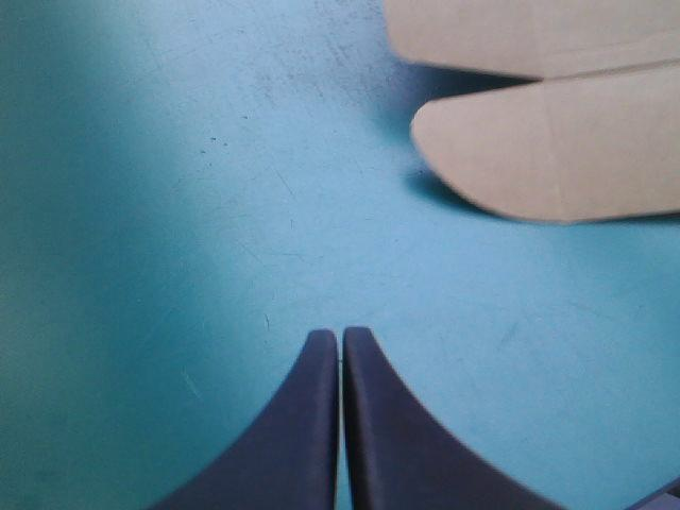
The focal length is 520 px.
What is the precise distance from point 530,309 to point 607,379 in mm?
54

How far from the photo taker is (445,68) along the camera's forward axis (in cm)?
41.6

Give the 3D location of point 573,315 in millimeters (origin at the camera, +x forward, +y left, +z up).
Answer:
(315, -141, -51)

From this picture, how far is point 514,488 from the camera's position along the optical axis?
0.202 feet

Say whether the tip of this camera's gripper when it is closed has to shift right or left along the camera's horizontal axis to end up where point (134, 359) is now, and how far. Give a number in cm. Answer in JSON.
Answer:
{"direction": "left", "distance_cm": 11.7}

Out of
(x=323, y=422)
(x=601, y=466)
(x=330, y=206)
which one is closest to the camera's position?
(x=323, y=422)

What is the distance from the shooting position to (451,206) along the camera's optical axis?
353mm

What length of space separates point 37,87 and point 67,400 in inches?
9.78

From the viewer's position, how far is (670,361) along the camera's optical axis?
0.301 m

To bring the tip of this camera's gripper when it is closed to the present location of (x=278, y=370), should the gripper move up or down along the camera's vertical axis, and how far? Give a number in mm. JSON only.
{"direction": "down", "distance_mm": 49}

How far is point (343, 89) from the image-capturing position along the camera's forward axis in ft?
1.331

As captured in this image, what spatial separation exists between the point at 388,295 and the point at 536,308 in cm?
8.8

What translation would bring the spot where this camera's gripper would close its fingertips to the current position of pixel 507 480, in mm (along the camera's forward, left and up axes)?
(-56, -19, 1)

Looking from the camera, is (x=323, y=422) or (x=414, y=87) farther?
(x=414, y=87)

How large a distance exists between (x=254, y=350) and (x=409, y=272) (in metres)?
0.105

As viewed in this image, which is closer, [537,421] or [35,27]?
[537,421]

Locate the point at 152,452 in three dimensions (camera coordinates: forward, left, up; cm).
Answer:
(27.9, 9.6, -11.8)

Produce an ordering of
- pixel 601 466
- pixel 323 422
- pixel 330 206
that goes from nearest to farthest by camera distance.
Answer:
1. pixel 323 422
2. pixel 601 466
3. pixel 330 206

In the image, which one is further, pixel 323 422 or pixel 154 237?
pixel 154 237

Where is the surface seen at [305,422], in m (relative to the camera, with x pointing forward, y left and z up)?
(0.079, 0.005, -0.029)

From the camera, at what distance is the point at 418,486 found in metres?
0.062

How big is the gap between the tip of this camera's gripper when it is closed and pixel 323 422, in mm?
41

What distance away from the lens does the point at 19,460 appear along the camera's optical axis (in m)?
0.278

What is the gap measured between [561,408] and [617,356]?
0.156 feet

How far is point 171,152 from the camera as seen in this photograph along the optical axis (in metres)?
0.377

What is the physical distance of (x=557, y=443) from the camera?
280mm

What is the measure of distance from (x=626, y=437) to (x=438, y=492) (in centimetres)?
27.5
